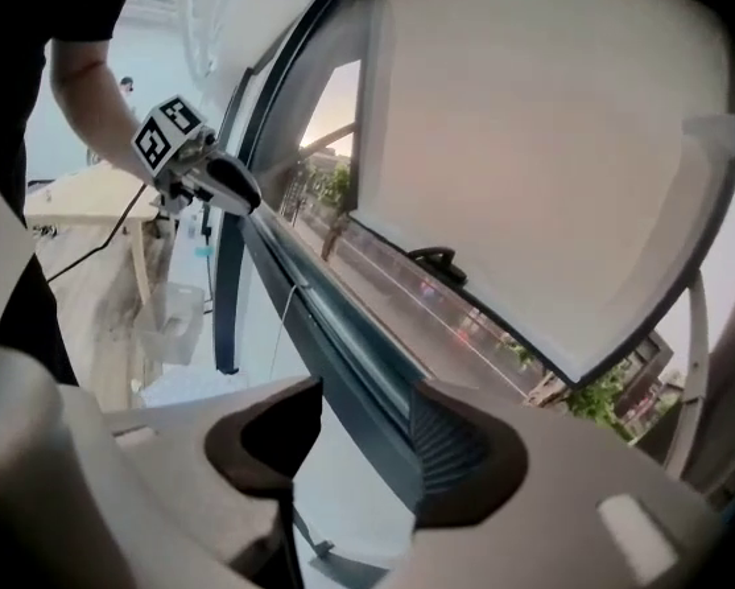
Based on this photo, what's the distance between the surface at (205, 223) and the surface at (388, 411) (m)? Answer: It's about 2.534 meters.
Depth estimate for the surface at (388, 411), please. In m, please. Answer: I'd estimate 0.148 meters.
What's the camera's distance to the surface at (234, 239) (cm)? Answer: About 51.1 centimeters from the camera.
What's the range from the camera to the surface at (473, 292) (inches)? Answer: It's about 16.8 inches away.
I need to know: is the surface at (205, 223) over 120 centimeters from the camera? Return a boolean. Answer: True
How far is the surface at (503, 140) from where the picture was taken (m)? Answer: It's roughly 0.265 meters from the lens.
